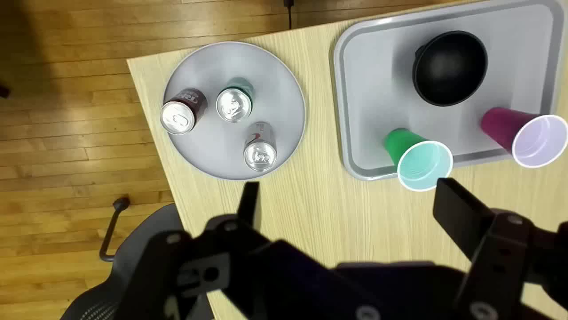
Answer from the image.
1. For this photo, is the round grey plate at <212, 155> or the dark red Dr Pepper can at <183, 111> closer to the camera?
dark red Dr Pepper can
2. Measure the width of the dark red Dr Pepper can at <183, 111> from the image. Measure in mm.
52
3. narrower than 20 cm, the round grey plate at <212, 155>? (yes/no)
no
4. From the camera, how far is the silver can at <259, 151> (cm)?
53.0
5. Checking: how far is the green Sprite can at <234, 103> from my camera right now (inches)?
19.6
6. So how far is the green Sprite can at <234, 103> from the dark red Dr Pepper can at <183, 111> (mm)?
82
